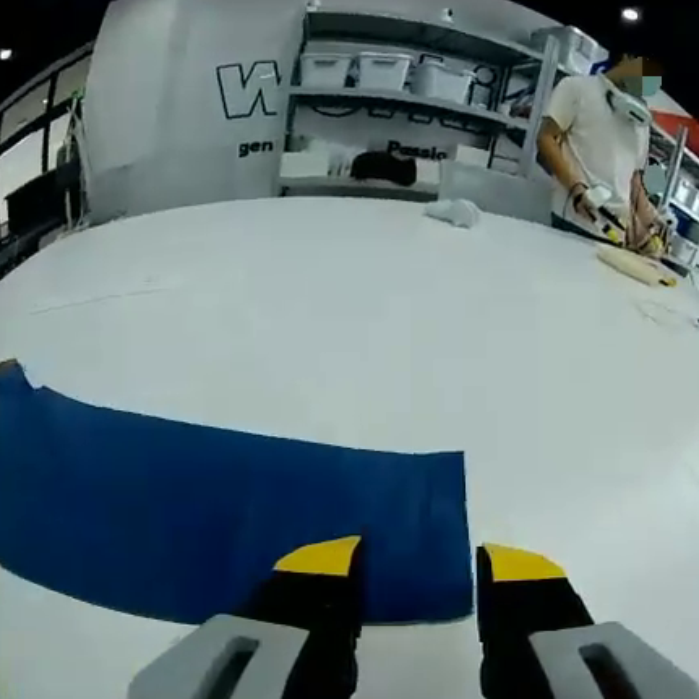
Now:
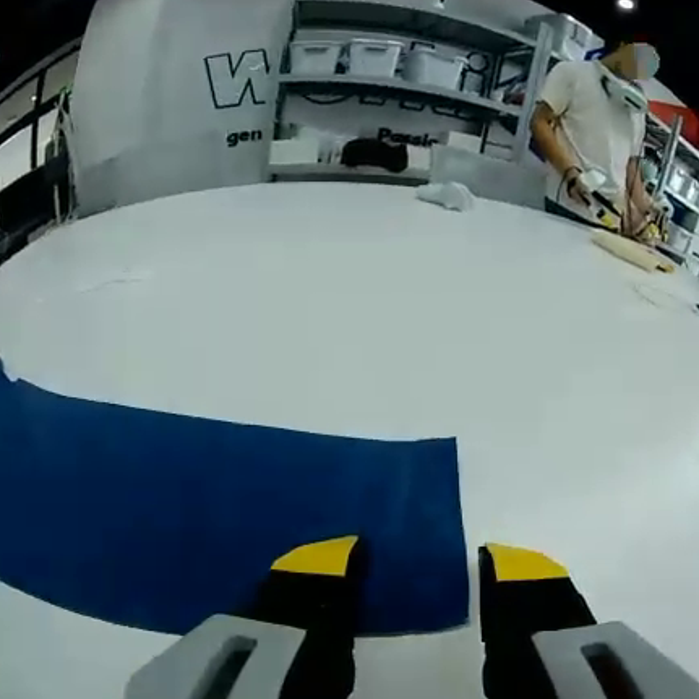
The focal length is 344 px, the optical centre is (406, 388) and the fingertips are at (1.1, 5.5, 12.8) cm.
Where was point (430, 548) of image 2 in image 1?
[436, 547]
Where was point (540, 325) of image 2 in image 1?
[543, 343]
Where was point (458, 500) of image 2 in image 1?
[462, 505]
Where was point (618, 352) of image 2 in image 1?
[617, 369]
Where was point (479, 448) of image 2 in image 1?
[483, 460]
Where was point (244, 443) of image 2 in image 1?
[258, 452]
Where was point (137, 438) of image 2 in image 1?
[155, 445]
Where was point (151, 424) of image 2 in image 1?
[169, 432]
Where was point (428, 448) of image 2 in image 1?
[436, 460]
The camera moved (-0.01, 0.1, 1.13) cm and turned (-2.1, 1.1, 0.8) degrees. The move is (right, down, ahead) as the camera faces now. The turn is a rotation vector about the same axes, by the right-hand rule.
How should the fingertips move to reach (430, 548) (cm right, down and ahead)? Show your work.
Match in image 1: (436, 547)
Lens distortion: too large to triangulate
Depth ≈ 12.7 cm
Right of the camera ≈ 1.0 cm
Down from the camera ≈ 6.4 cm
From the fingertips = (right, down, depth) − fingertips = (1.0, 6.4, 12.7) − (1.1, 5.5, 12.8) = (-0.1, 0.9, -0.1) cm
Between the fingers? yes
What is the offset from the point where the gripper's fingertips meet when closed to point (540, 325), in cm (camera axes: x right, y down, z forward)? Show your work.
Match in image 1: (543, 343)
Lens distortion: small
With the camera's turn undone = (543, 343) rotated by (2.1, -1.1, -0.8) degrees = (535, 329)
Parallax in x = 535 − 540 = -5 px, too small to triangulate
Depth ≈ 29.1 cm
Right of the camera ≈ 12.2 cm
Down from the camera ≈ -5.8 cm
From the fingertips = (right, down, depth) − fingertips = (12.2, -5.8, 29.1) − (1.1, 5.5, 12.8) = (11.1, -11.3, 16.3) cm
Between the fingers? no
